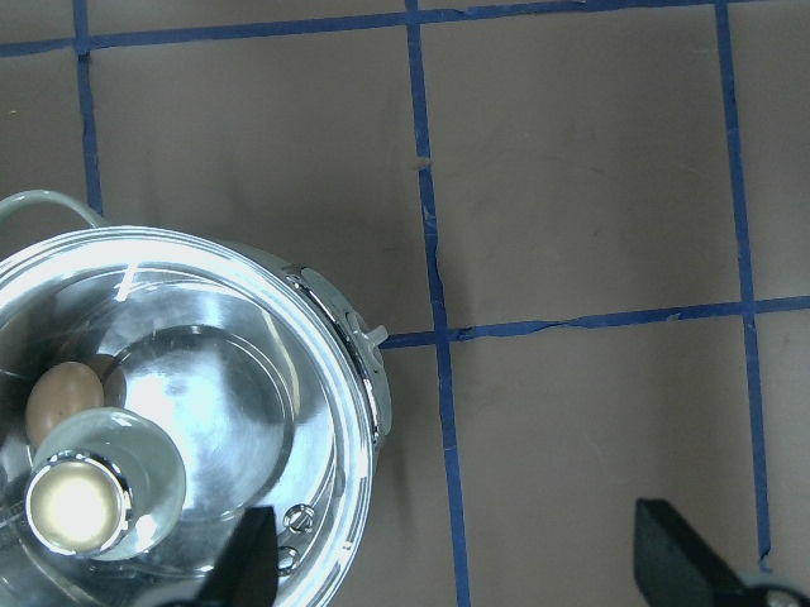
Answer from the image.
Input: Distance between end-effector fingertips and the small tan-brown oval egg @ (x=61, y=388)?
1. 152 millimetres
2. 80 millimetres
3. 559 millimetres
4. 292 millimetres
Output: 4.
